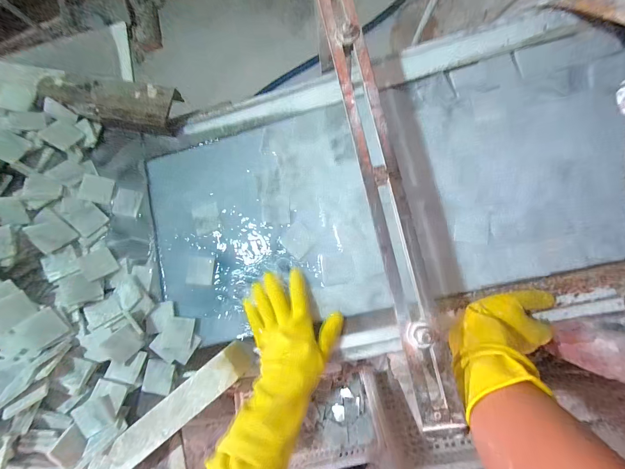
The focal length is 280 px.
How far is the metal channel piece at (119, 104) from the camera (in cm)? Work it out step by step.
Endpoints: (37, 87), (170, 111)
Real size ≈ 25.1 cm
Size in the image = √((170 − 37)² + (111 − 87)²) = 135 px
Distance = focal length × real size / size in the image = 280 × 25.1 / 135 = 52.1 cm
